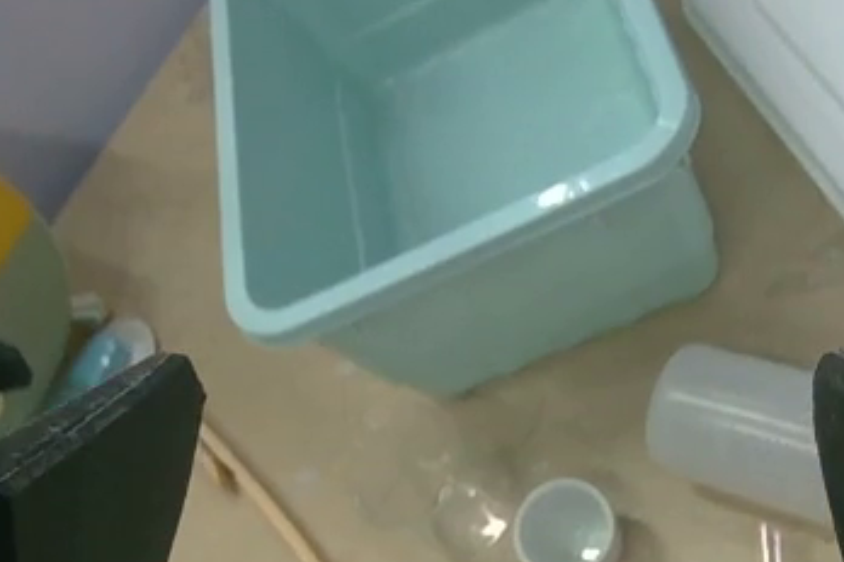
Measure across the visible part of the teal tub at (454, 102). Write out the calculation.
Physical span: about 21.0 cm
Edge pixels: (222, 197), (652, 7)
Span in the image = sqrt((652 - 222)^2 + (197 - 7)^2) = 470 px
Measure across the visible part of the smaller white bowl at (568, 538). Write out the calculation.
Physical span: about 4.8 cm
Edge pixels: (512, 530), (619, 530)
Span in the image = 619 - 512 = 107 px
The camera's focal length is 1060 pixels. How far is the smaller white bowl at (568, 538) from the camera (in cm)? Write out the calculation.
Distance from the camera = focal length * physical span / span in the image = 1060 * 4.8 / 107 = 47.6 cm
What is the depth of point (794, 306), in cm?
49.9
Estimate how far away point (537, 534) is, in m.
0.465
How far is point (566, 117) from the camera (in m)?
0.610
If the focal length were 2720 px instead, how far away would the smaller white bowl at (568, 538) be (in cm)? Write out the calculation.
Distance from the camera = focal length * physical span / span in the image = 2720 * 4.8 / 107 = 122.0 cm
